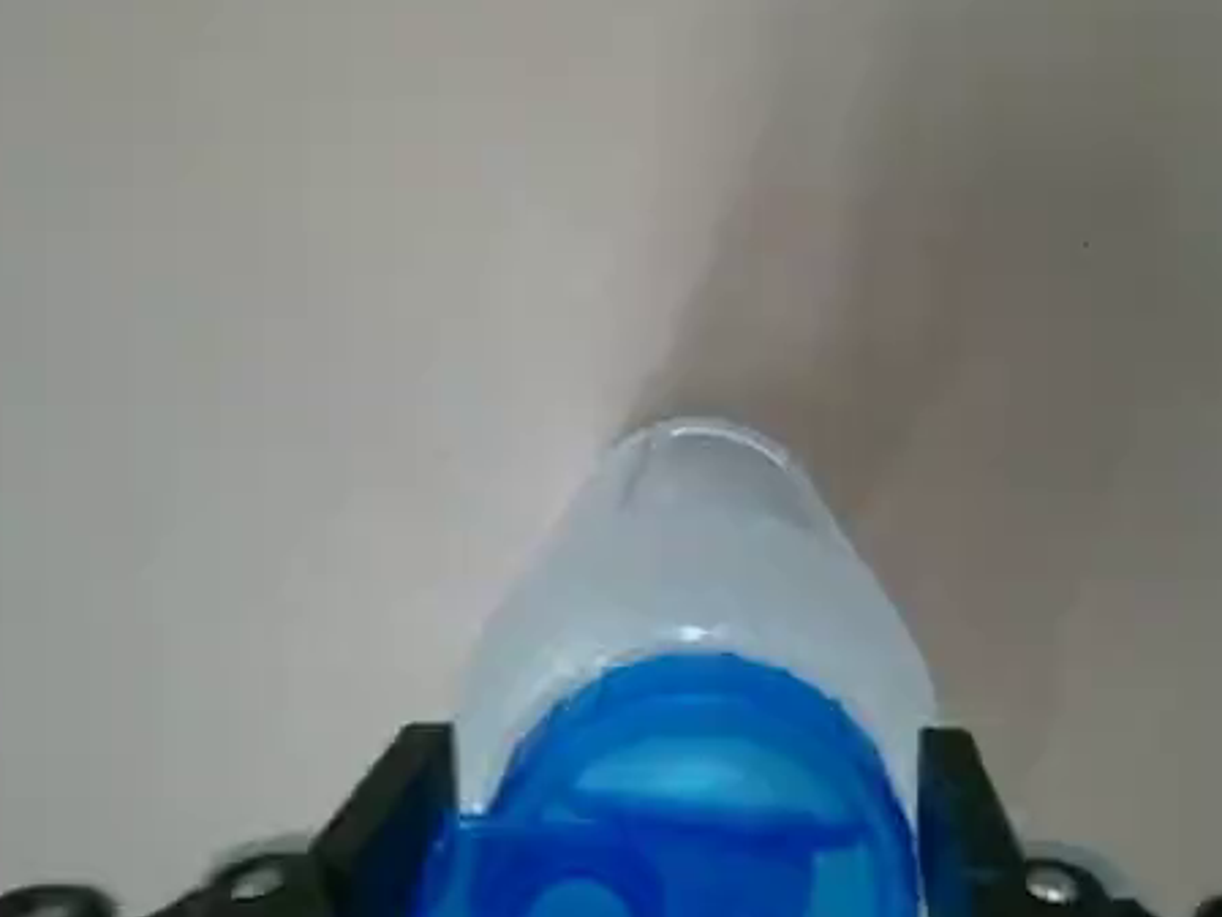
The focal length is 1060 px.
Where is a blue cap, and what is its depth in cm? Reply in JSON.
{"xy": [684, 874], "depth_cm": 12.5}
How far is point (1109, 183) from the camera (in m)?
0.37
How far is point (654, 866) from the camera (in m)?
0.12
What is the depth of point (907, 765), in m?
0.15
